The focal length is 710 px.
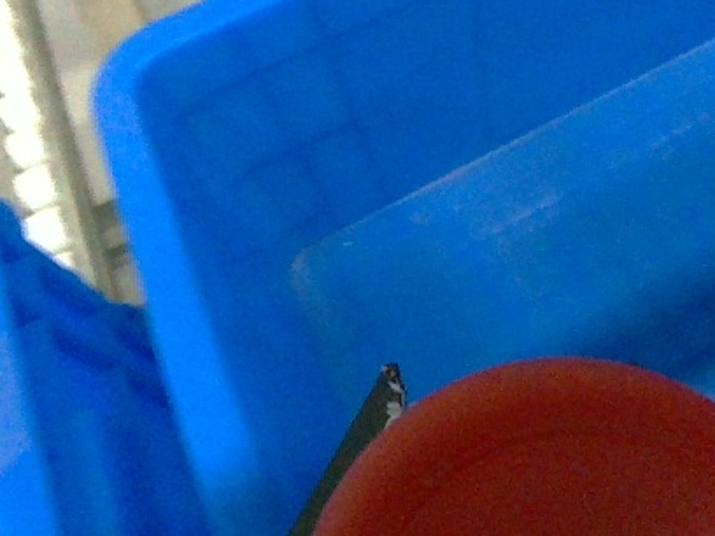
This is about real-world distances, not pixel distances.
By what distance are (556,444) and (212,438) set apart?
0.431ft

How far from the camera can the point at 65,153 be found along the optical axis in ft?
1.646

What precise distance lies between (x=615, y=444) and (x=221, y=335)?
0.151 meters

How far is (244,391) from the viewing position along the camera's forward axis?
19.5cm

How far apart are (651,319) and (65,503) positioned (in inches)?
10.37

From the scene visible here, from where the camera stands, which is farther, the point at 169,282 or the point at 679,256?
the point at 679,256

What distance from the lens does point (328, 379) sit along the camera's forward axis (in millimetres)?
351

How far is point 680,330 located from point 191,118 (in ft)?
0.799

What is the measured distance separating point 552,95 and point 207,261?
8.77 inches

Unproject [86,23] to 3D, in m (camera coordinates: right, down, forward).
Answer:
(-0.188, -0.172, 0.511)

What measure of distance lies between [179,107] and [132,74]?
0.081 ft

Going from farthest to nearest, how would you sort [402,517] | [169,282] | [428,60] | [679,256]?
1. [679,256]
2. [428,60]
3. [169,282]
4. [402,517]

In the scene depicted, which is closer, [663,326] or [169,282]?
[169,282]

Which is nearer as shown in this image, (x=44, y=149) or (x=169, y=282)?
(x=169, y=282)

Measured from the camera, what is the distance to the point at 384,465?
69 mm

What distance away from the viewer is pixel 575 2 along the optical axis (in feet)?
1.008

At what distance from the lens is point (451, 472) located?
0.065 m

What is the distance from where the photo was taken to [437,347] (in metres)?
0.351

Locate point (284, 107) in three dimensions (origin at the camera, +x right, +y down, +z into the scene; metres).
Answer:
(-0.029, -0.066, 0.290)

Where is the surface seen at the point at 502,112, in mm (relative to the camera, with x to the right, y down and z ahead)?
(75, -81, 359)

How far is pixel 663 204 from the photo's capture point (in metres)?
0.358

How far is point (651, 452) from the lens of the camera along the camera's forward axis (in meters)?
0.062

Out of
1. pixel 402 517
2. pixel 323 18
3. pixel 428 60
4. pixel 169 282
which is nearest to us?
pixel 402 517
